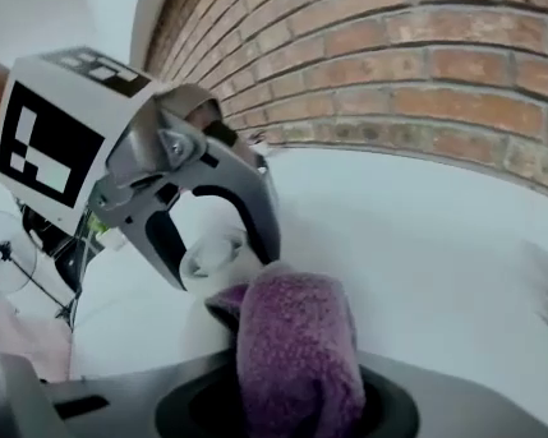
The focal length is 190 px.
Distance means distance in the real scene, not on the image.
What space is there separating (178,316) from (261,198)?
0.457 feet

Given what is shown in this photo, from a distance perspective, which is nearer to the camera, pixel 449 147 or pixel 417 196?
pixel 417 196

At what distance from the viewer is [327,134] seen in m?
0.419

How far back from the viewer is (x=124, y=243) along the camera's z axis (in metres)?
0.366

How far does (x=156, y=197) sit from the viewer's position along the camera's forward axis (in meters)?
0.125

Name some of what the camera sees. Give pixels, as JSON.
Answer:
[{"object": "cloth", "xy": [296, 372]}]

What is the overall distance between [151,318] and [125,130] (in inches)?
7.19

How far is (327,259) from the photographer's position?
167 millimetres

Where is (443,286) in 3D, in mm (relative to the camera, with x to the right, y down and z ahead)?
(126, 46, 106)

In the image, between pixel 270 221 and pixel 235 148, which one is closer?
pixel 235 148

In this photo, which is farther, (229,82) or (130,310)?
(229,82)

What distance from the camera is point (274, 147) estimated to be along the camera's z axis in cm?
58.7

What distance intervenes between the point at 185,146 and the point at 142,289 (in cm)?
21.4

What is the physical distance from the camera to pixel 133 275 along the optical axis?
0.825 feet

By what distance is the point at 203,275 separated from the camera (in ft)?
0.490

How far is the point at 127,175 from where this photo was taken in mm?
83

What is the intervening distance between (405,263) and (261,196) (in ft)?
0.418

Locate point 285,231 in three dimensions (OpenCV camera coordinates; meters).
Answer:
(0.013, 0.015, 0.224)
